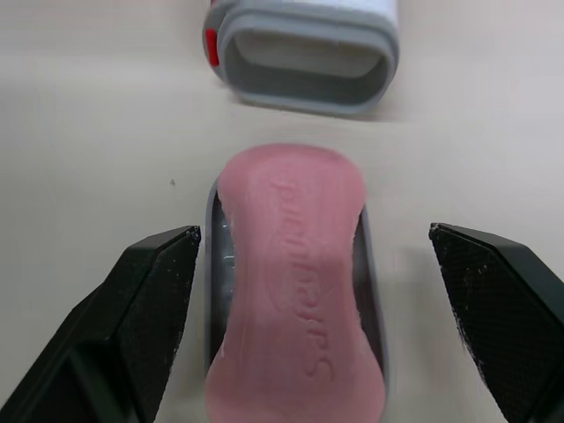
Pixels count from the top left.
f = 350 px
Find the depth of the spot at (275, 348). Approximately 7.9 cm
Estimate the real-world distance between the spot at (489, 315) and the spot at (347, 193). Approximately 4.7 cm
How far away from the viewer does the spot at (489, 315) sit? Approximately 7.3 cm
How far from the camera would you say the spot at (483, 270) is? Approximately 7.5 cm
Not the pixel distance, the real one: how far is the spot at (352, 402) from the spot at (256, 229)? Approximately 4.7 cm
